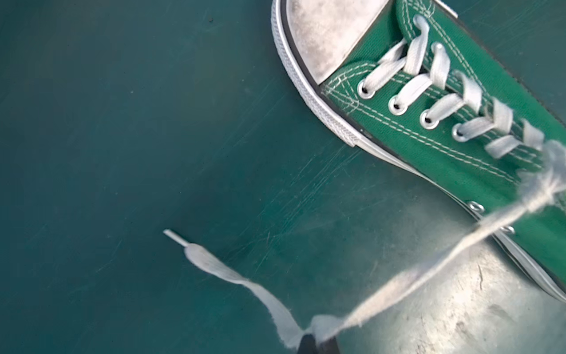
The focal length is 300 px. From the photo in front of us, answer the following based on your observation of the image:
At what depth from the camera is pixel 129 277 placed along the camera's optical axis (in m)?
0.21

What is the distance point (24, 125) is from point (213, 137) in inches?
5.10

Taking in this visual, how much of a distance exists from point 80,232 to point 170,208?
0.208ft

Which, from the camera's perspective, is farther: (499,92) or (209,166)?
(209,166)

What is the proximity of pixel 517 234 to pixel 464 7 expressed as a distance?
0.14 meters

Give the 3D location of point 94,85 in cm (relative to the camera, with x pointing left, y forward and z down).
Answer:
(12.5, 21.4, -5.8)

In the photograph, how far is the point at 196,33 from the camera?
0.20 m

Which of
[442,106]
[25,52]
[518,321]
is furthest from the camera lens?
[25,52]

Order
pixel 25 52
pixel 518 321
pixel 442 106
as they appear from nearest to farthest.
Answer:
pixel 442 106
pixel 518 321
pixel 25 52

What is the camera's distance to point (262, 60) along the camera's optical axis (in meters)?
0.20

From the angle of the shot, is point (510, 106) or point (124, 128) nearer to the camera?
point (510, 106)

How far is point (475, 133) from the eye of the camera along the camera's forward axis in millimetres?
142

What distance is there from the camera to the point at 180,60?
0.20 meters

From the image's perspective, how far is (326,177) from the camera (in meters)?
0.19

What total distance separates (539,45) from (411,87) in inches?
4.18

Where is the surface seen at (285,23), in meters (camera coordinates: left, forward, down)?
(-0.002, 0.163, -0.079)

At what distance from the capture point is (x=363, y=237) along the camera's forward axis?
0.19 meters

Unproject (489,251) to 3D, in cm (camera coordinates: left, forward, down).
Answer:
(-13.4, 18.0, 4.5)

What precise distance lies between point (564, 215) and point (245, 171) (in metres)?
0.18

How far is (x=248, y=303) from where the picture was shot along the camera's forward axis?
0.20m

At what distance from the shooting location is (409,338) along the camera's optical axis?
0.19 meters

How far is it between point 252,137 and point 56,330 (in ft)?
0.59

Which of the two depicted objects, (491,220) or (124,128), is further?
(124,128)
